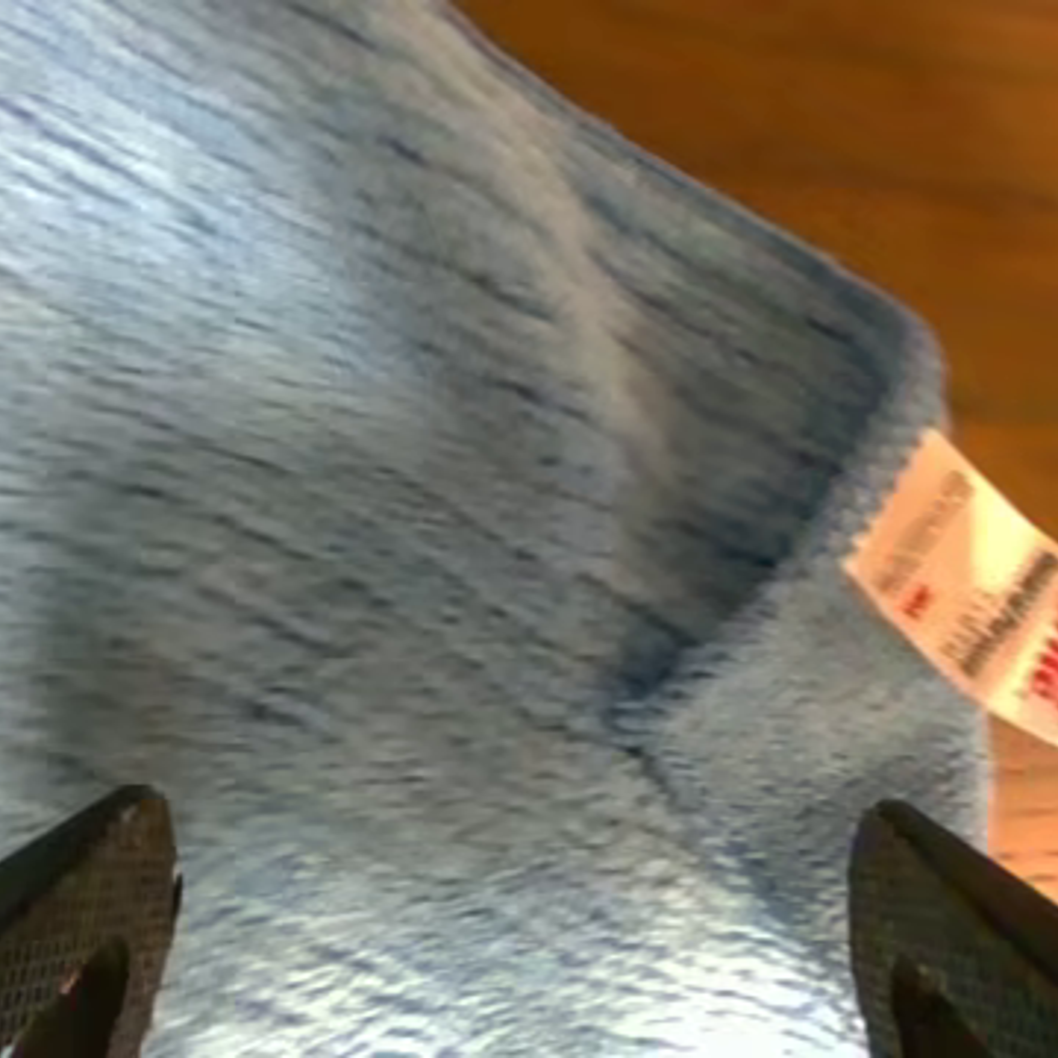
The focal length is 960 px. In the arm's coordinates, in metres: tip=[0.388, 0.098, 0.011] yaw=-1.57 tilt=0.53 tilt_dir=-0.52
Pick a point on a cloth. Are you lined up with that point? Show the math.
Cloth: at (233, 436)
Where the gripper would land: (460, 818)
Error right in the image ~ -0.027 m
Error up in the image ~ 0.045 m
Image right, in the arm's axes = (cos(yaw), sin(yaw)) = (cos(-1.57), sin(-1.57)) = (0.001, -1.000)
Image up, in the arm's axes = (-sin(yaw), cos(yaw)) = (1.000, 0.001)
Move = error right * image right + error up * image up = -0.027 * (0.001, -1.000) + 0.045 * (1.000, 0.001) = (0.045, 0.027) m
Target = tip + move = (0.388, 0.098) + (0.045, 0.027) = (0.433, 0.125) m
Length of the move = sqrt(0.045**2 + 0.027**2) = 0.052 m
Lined up (within 0.02 m)? 0.052 >= 0.02, so no
